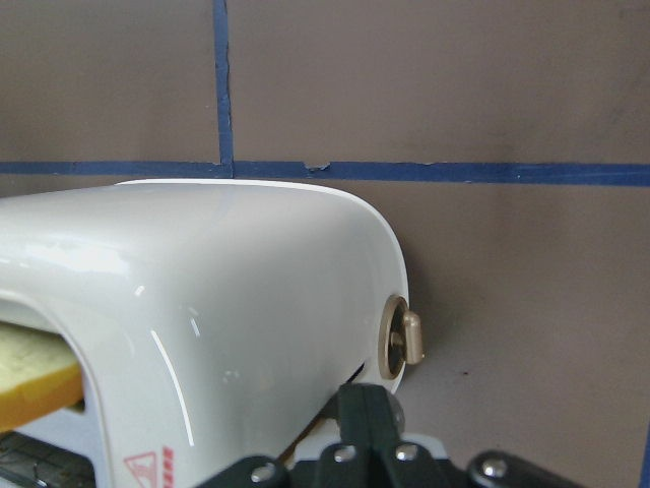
In terms of distance to the camera, between the lever knob at (x=403, y=345) and the surface at (x=290, y=389) the larger belongs to the lever knob at (x=403, y=345).
The surface at (x=380, y=431) has a depth from the camera of 12.6 cm.
Comparing how far the surface at (x=579, y=234) and the surface at (x=144, y=357) are from the camera, the nearer is the surface at (x=144, y=357).
When the surface at (x=479, y=297) and the surface at (x=223, y=276) are compared by distance to the camera, the closer is the surface at (x=223, y=276).
The surface at (x=300, y=33) has a depth from the camera of 25.6 cm.
